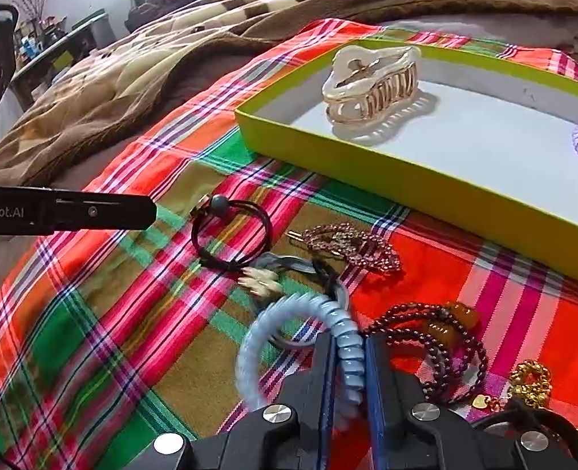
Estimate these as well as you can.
Is the camera closer to the spot at (450, 315) than to the spot at (529, 197)?
[A] No
[B] Yes
[B] Yes
Let me know the depth of the spot at (436, 55).
[A] 6 cm
[B] 47 cm
[C] 24 cm
[D] 12 cm
[C] 24 cm
Which is nearer to the camera, would you say: the spot at (68, 208) or the spot at (304, 175)?
[A] the spot at (304, 175)
[B] the spot at (68, 208)
[B] the spot at (68, 208)
Looking at this photo, what's the depth of the spot at (238, 202)?
[A] 13 cm
[B] 34 cm
[C] 21 cm
[C] 21 cm
Say the depth of the spot at (375, 81).
[A] 32 cm
[B] 21 cm
[B] 21 cm
